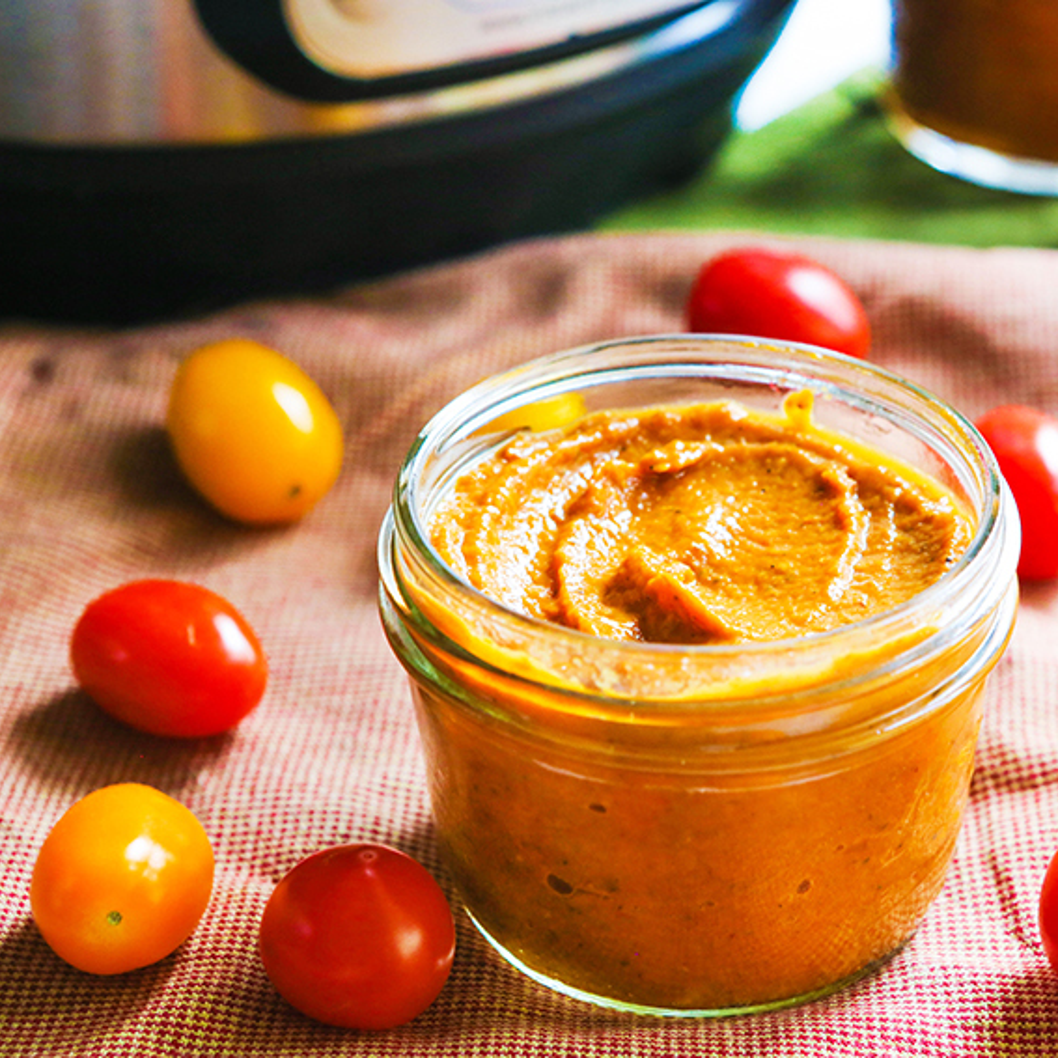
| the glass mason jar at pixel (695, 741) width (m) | 0.08 |
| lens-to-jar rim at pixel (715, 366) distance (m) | 0.34 |
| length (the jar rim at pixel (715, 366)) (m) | 0.08 |
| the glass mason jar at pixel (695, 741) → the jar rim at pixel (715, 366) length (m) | 0.07 |
